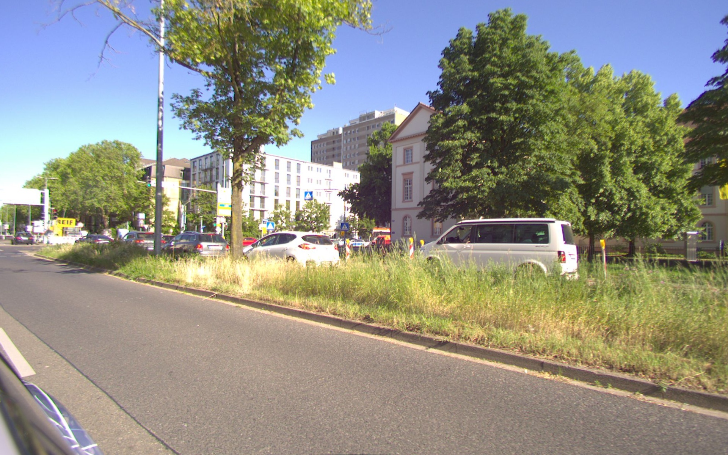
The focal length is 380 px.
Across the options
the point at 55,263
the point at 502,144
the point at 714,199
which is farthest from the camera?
the point at 714,199

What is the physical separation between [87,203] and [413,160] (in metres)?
68.7

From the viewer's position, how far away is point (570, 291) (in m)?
4.54

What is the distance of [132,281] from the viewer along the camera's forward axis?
12.0 m

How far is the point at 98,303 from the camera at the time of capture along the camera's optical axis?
8166 mm

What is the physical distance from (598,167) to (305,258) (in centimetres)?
3439

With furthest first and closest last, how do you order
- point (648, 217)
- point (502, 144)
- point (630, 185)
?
point (630, 185)
point (648, 217)
point (502, 144)

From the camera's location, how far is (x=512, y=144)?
24.6 meters

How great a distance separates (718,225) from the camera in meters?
41.1

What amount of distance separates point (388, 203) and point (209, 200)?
133 ft

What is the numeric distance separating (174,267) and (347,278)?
24.1 ft

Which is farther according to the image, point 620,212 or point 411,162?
point 411,162

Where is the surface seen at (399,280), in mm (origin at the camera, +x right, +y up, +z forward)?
(665, -846, 6114)

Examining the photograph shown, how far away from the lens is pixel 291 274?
8.35 m

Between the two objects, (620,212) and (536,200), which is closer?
(536,200)

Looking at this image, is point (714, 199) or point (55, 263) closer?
point (55, 263)

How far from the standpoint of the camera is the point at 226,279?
9504mm

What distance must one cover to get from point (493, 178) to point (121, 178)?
260ft

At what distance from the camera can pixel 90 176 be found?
7435cm

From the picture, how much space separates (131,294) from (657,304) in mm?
10424

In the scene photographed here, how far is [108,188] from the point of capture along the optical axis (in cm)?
7552

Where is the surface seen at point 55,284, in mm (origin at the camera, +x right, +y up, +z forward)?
(-8891, -1680, 11111)

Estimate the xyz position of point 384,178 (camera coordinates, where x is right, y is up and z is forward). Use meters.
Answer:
(3.13, 5.53, 45.28)
